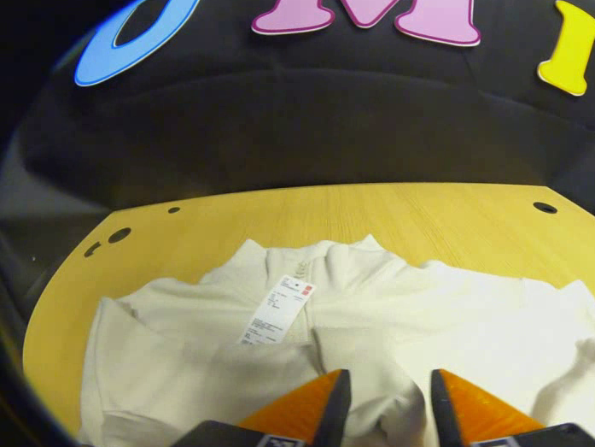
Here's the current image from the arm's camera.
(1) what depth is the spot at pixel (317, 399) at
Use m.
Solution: 0.096 m or so.
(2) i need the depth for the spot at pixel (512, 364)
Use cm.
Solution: The camera is 12.7 cm from the spot at pixel (512, 364).
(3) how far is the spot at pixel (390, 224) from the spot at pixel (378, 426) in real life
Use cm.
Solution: approx 29.9 cm
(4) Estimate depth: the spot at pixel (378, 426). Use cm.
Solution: Its depth is about 11.3 cm.
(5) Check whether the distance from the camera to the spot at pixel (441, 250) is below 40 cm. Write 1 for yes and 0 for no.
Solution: 1
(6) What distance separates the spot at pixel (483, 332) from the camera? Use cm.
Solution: Close to 16.0 cm.
